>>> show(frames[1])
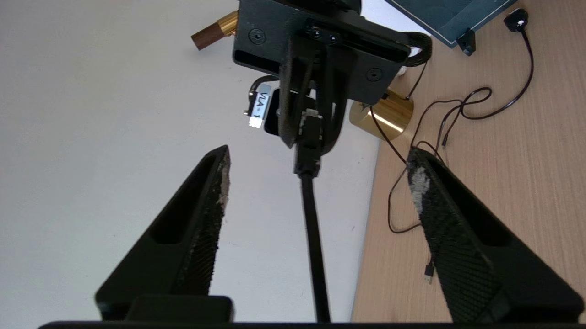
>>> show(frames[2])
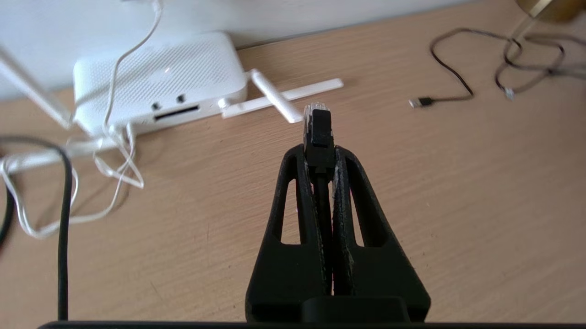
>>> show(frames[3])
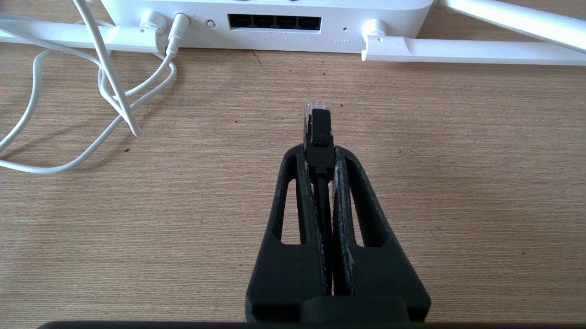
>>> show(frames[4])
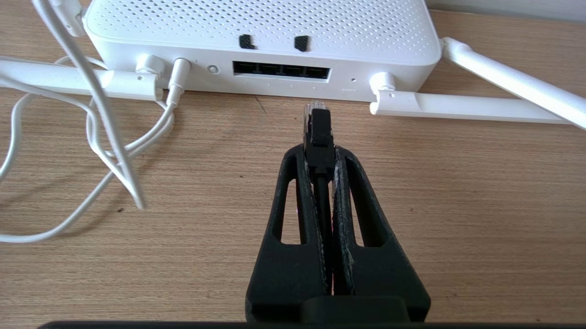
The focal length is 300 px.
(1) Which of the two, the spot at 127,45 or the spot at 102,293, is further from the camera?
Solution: Farther: the spot at 127,45
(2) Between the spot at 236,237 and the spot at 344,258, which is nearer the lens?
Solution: The spot at 344,258 is closer to the camera.
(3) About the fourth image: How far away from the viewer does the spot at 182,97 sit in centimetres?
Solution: It's 17.7 cm away.
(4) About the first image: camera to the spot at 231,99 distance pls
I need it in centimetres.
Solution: Looks like 67.0 cm.
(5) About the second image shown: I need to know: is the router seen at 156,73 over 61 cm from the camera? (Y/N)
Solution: N
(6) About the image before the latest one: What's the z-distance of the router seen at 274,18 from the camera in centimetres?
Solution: It's 17.2 cm away.
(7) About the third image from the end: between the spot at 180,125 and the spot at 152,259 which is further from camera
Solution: The spot at 180,125, it's more distant.
